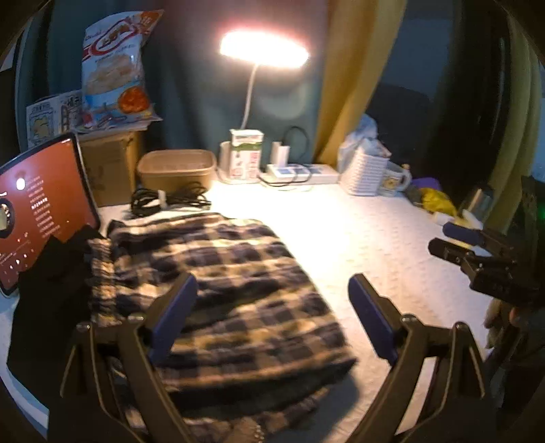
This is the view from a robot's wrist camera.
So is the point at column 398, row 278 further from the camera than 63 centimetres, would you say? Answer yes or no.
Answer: no
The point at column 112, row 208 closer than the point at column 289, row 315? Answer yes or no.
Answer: no
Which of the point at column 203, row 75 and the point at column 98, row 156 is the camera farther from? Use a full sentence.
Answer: Looking at the point at column 203, row 75 and the point at column 98, row 156, the one further back is the point at column 203, row 75.
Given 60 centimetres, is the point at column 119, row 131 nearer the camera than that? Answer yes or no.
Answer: yes
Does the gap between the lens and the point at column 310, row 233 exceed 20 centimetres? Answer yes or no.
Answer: yes
